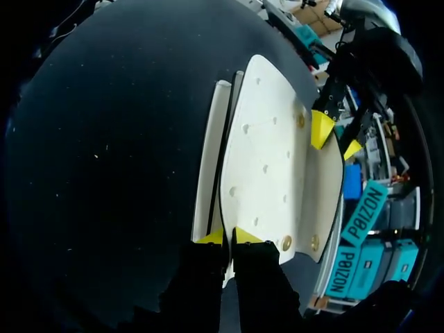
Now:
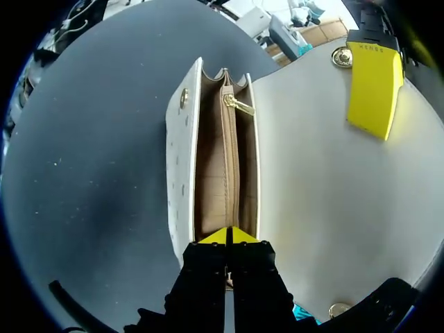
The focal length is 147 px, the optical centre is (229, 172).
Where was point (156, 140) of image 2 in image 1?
hidden
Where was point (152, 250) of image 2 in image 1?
hidden
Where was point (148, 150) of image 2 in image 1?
hidden
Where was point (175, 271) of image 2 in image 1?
hidden
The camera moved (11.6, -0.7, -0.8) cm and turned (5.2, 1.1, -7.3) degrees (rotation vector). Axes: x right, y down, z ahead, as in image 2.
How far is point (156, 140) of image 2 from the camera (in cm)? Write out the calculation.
In image 1: hidden, so can't triangulate
Depth by eye ≈ 17.3 cm
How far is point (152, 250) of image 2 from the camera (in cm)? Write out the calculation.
In image 1: hidden, so can't triangulate
Depth by eye ≈ 15.2 cm
